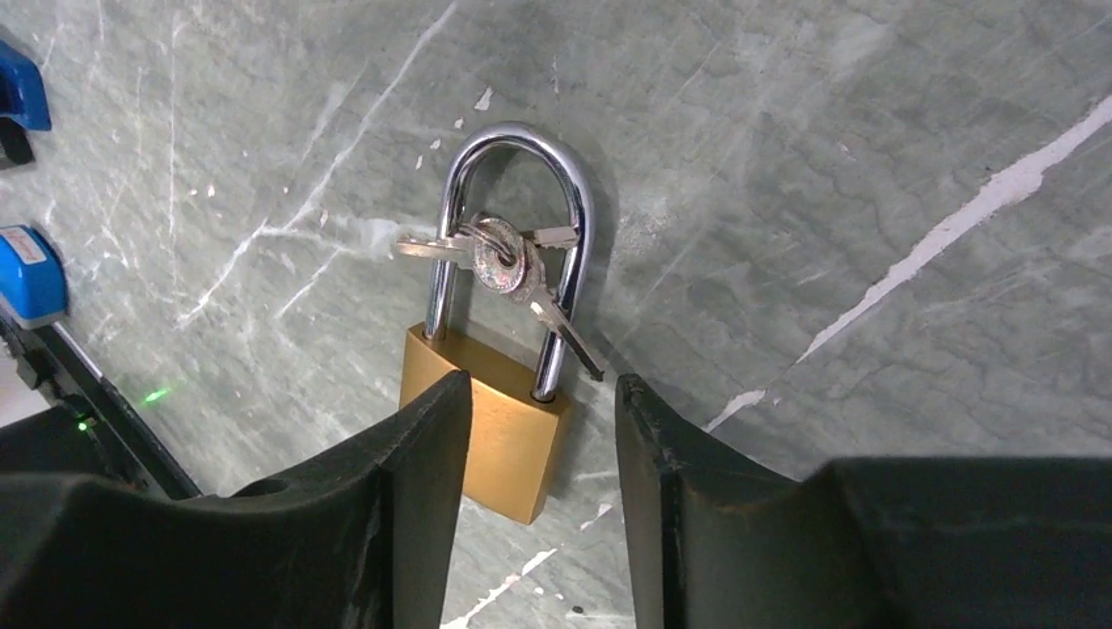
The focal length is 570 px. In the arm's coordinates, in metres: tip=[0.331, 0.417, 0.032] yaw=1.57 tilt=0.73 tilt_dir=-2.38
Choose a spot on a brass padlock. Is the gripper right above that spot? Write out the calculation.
Brass padlock: pixel (522, 413)
Going straight down, the gripper lands at: (560, 371)
Offset right in the image ~ -0.009 m
Offset up in the image ~ -0.013 m
Image right, in the arm's axes = (cos(yaw), sin(yaw)) = (cos(1.57), sin(1.57)) = (0.001, 1.000)
Image up, in the arm's axes = (-sin(yaw), cos(yaw)) = (-1.000, 0.001)
Move = offset right * image right + offset up * image up = -0.009 * (0.001, 1.000) + (-0.013) * (-1.000, 0.001) = (0.013, -0.009) m
Goal = tip + move = (0.331, 0.417) + (0.013, -0.009) = (0.344, 0.408) m
Distance to move = sqrt(0.013**2 + (-0.009)**2) = 0.016 m
Lined up (within 0.02 m)? 0.016 < 0.02, so yes
